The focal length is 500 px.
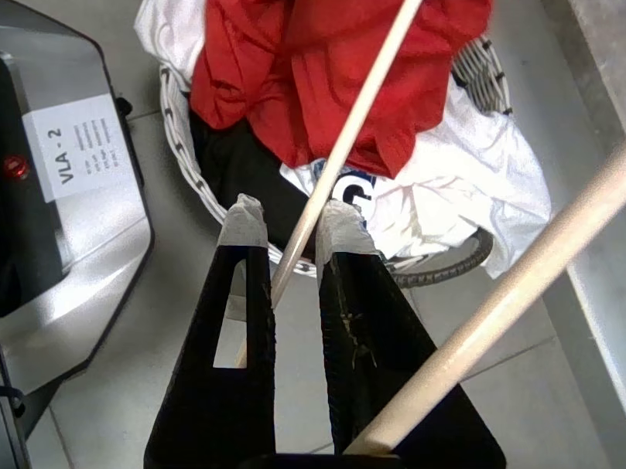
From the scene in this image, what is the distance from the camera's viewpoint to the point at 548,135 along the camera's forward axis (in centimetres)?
83.2

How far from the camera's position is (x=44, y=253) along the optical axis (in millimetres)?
492

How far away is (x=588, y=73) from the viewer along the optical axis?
2.329 ft

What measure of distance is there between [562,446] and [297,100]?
77.7 centimetres

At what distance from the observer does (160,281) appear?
0.737 m

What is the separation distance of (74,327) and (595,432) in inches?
34.19

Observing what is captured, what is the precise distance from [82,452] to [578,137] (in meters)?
0.854

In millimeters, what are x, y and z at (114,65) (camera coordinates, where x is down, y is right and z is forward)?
(-268, -313, 761)

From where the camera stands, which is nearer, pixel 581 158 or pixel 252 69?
pixel 252 69

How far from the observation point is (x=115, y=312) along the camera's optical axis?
20.66 inches

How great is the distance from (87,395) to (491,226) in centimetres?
59.1

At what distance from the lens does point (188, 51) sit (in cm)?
45.2

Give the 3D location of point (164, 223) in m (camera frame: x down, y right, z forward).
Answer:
(-0.016, -0.224, 0.741)

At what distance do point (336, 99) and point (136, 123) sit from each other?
17.35 inches

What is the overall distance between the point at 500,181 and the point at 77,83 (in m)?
0.451

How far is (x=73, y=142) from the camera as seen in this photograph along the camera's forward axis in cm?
50.9

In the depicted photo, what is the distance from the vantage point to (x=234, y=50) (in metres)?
0.449

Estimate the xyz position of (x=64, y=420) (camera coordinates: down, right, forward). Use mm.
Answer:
(272, -360, 692)

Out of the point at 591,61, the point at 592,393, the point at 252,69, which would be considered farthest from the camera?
the point at 592,393

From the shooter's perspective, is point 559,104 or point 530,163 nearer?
point 530,163

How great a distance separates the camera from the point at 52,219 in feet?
1.630

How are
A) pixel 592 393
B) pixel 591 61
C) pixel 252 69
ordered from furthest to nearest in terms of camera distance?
pixel 592 393 → pixel 591 61 → pixel 252 69
